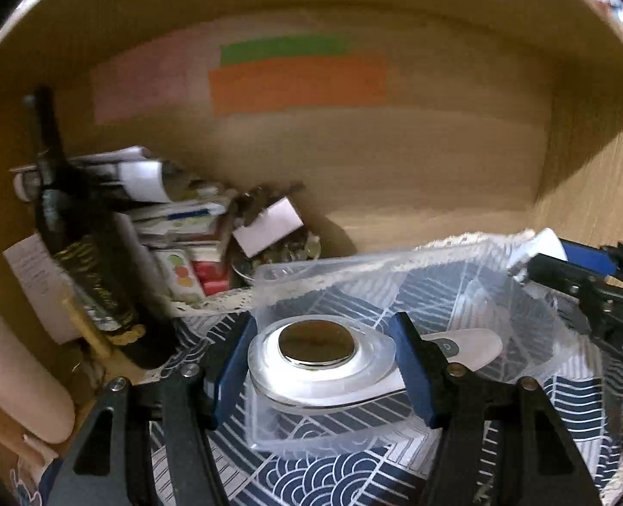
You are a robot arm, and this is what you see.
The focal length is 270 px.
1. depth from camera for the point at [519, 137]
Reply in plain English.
The camera is 29.0 cm from the point at [519, 137].
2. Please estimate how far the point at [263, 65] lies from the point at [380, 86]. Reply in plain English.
Best guess: 13.8 cm.
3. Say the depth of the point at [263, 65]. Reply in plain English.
It's about 23.8 cm away.
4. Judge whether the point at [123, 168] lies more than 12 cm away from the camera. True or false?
true
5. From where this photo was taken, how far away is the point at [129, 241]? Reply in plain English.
Maybe 20.2 cm.
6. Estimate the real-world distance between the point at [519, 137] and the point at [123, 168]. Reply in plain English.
My estimate is 51.0 cm.
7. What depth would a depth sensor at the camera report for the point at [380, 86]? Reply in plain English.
Roughly 26.0 cm.
